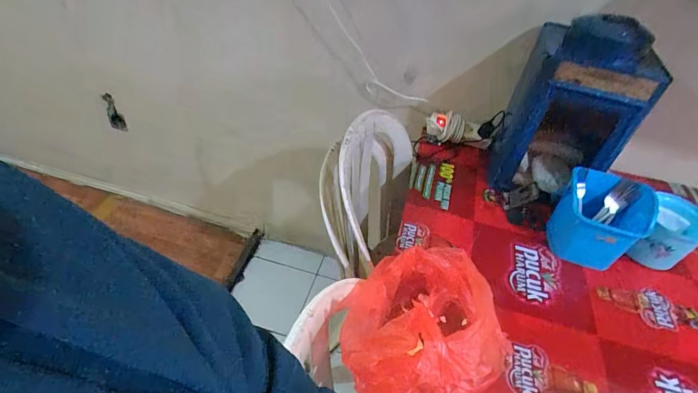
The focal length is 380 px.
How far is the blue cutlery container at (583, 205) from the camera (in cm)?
80.4
